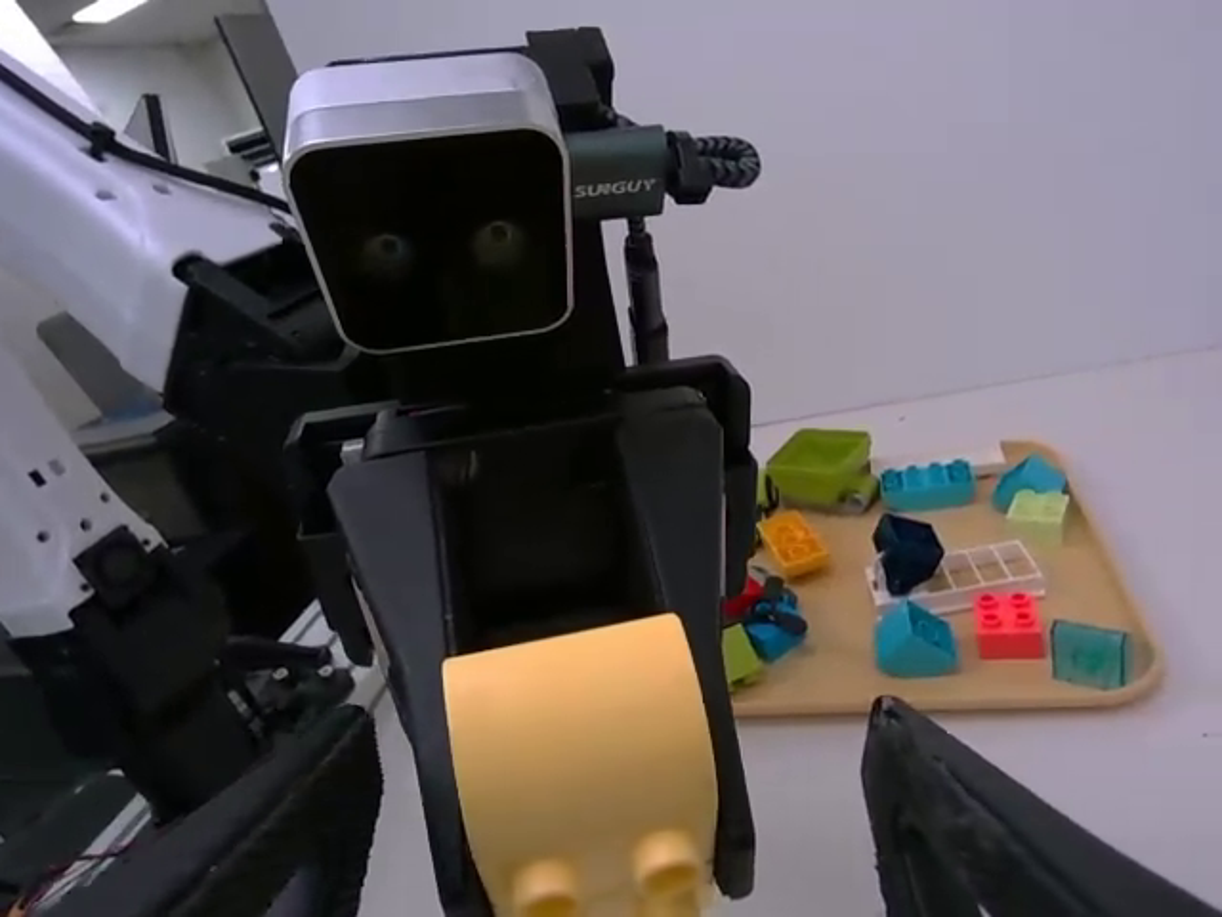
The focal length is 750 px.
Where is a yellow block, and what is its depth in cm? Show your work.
Position in the image: (579, 730)
Edge pixels: (460, 804), (712, 758)
Size in the image = √((712 - 460)² + (804 - 758)²) = 256 px
Real size ≈ 3.1 cm
Depth = focal length · real size / size in the image = 750 · 3.1 / 256 = 9.1 cm
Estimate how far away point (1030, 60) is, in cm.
57.3
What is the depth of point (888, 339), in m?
0.703
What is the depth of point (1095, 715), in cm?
36.4
